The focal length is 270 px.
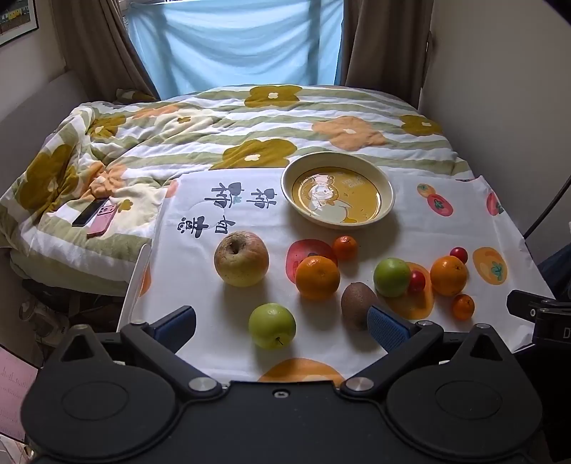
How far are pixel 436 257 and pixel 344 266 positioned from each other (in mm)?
166

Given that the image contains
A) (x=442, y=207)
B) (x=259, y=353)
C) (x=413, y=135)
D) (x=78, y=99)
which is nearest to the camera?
(x=259, y=353)

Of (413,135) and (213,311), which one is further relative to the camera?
(413,135)

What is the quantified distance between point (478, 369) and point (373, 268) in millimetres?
337

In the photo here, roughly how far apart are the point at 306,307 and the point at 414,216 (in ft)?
0.895

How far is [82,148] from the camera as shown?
2.706 ft

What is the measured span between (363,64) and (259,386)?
1690 millimetres

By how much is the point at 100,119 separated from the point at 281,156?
105.4 centimetres

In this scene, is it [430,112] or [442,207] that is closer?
[442,207]

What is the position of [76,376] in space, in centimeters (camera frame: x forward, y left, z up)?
(5.2, 5.8, -3.6)

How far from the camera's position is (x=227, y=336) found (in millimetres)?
323

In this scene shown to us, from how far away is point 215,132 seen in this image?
998 millimetres

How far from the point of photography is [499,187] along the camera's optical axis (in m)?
0.838

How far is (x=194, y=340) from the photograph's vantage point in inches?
12.49

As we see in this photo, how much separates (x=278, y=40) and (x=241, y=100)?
564 millimetres

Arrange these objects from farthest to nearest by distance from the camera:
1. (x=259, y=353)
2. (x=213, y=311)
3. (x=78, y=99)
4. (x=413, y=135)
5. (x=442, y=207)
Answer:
(x=78, y=99) → (x=413, y=135) → (x=442, y=207) → (x=213, y=311) → (x=259, y=353)

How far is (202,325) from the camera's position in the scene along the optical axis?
33.2 centimetres

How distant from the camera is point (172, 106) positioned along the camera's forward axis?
3.609 ft

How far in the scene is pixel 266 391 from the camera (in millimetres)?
61

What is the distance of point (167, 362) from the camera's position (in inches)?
2.75

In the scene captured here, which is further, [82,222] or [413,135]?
[413,135]

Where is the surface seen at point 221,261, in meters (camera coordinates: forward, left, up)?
(0.331, 0.076, -0.017)

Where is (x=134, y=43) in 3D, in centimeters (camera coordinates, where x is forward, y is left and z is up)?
(110.3, 93.2, 129.4)
